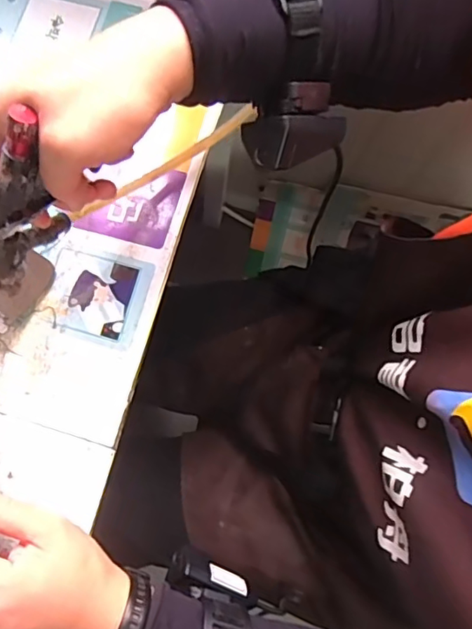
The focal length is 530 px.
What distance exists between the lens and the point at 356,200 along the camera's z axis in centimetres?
100.6

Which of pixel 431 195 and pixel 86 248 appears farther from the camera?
pixel 431 195

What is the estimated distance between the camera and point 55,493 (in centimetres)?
37.2

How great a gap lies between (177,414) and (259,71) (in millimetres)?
479

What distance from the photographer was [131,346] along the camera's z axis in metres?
0.404

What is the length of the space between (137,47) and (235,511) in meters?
0.449

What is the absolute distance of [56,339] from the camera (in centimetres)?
40.2

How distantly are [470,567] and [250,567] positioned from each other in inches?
11.93

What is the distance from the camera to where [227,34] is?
269mm

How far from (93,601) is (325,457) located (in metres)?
0.237

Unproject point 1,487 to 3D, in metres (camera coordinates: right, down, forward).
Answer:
(-0.173, 0.126, 0.373)

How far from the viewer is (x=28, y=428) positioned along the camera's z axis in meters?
0.386

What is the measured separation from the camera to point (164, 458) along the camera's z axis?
2.207ft

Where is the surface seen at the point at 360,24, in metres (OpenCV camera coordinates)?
(0.068, -0.165, 0.311)

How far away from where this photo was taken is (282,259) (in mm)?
1193

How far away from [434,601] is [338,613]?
0.264 m

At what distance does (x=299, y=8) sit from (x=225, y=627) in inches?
15.06

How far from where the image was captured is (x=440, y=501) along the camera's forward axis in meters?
0.338

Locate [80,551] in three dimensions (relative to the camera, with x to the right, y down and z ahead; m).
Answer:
(-0.100, 0.150, 0.329)
